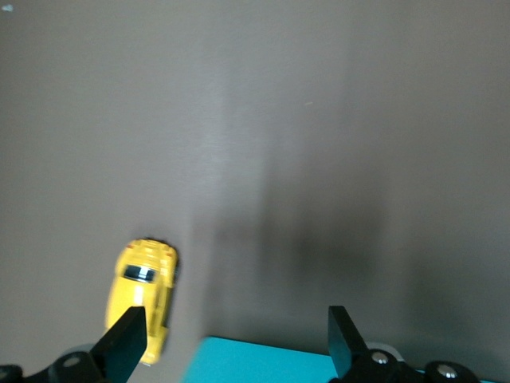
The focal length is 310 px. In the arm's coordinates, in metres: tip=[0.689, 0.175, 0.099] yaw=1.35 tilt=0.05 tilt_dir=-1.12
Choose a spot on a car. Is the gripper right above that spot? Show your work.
Car: pixel (144, 294)
Going straight down, the gripper lands at: (250, 253)
Error right in the picture ≈ -0.084 m
Error up in the picture ≈ -0.026 m
Picture right, in the arm's axes = (cos(yaw), sin(yaw)) = (cos(1.35), sin(1.35)) = (0.219, 0.976)
Picture up, in the arm's axes = (-sin(yaw), cos(yaw)) = (-0.976, 0.219)
Move = error right × picture right + error up × picture up = -0.084 × (0.219, 0.976) + (-0.026) × (-0.976, 0.219) = (0.007, -0.088) m
Goal = tip + move = (0.689, 0.175) + (0.007, -0.088) = (0.696, 0.087) m
Distance to move = √(0.007² + (-0.088)²) = 0.088 m
Lined up (within 0.02 m)? 0.088 ≥ 0.02, so no
